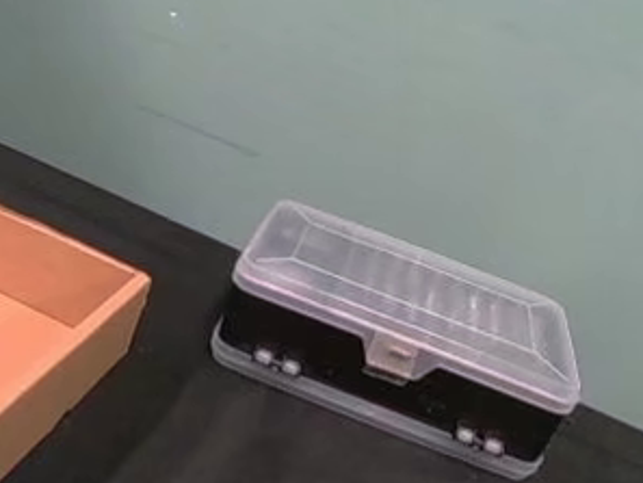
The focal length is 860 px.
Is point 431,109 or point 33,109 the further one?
point 33,109

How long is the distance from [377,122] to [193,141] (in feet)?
0.554

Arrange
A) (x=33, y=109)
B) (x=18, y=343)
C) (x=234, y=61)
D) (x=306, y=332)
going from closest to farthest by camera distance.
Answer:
(x=18, y=343) → (x=306, y=332) → (x=234, y=61) → (x=33, y=109)

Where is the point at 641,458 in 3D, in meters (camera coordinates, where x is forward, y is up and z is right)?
(0.442, -0.109, 0.160)

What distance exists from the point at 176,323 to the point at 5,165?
0.156 meters

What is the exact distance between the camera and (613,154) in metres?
0.672

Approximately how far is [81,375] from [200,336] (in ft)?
0.286

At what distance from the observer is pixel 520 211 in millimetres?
706

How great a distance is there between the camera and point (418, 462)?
373mm

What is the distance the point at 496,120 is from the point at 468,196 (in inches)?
2.61

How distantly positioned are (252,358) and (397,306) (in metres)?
0.068

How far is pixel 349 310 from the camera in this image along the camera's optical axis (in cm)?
36.4

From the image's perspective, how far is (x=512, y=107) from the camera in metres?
0.679

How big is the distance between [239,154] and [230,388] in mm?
414

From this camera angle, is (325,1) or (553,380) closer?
(553,380)

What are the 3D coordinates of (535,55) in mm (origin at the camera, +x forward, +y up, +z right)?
(661, 140, 159)

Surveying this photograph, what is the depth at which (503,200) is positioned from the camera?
0.707m

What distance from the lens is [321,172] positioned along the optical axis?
2.433ft

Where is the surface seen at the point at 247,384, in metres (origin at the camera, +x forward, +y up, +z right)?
(0.376, -0.063, -0.033)

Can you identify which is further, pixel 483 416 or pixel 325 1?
pixel 325 1

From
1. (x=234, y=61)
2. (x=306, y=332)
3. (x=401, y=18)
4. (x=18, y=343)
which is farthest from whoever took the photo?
(x=234, y=61)

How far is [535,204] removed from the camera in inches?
27.60

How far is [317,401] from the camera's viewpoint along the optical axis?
380 mm
